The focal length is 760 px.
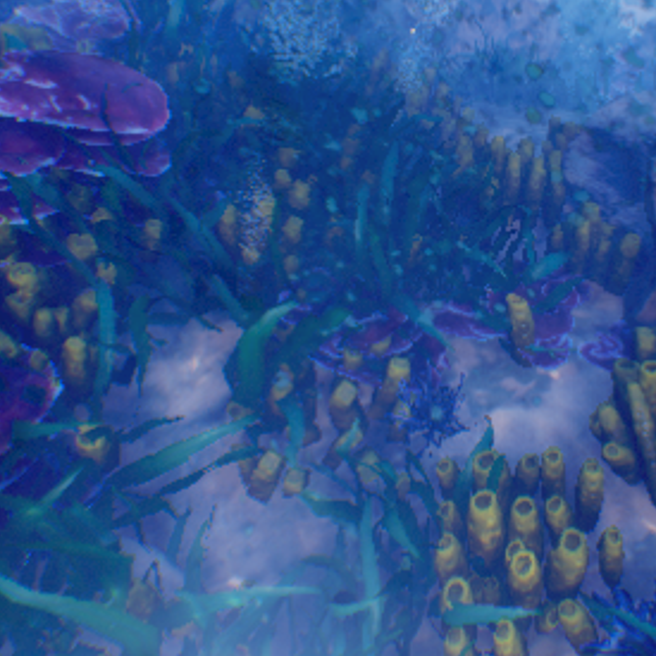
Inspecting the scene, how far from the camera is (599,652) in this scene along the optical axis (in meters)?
3.76

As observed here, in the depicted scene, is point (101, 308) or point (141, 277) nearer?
point (101, 308)

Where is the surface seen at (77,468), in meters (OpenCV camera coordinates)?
(-1.14, 0.63, 4.18)

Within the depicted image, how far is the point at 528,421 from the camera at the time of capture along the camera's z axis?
16.1 feet

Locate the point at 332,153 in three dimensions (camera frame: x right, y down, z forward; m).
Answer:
(0.05, -1.33, 5.75)

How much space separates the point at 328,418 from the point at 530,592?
6.03 feet

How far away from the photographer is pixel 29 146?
4.84 meters

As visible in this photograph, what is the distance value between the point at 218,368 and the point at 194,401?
26cm

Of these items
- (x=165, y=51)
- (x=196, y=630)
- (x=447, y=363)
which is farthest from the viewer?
(x=165, y=51)

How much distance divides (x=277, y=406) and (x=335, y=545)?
90cm

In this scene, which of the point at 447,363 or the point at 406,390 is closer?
the point at 406,390

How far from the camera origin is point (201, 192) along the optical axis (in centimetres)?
581

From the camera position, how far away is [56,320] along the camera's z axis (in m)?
4.83

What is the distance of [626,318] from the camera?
542 centimetres

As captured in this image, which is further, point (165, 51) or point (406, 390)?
point (165, 51)

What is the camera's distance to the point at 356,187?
6.12 meters

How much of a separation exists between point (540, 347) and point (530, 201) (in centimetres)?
195

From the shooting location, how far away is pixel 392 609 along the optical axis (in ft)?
13.3

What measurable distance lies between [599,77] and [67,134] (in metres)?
11.6

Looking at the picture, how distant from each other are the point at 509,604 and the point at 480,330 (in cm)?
199

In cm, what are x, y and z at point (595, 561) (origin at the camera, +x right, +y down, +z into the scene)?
(143, 122, 410)

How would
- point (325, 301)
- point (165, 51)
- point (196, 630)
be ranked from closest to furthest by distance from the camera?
point (196, 630), point (325, 301), point (165, 51)

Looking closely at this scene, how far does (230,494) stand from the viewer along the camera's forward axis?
4883 mm
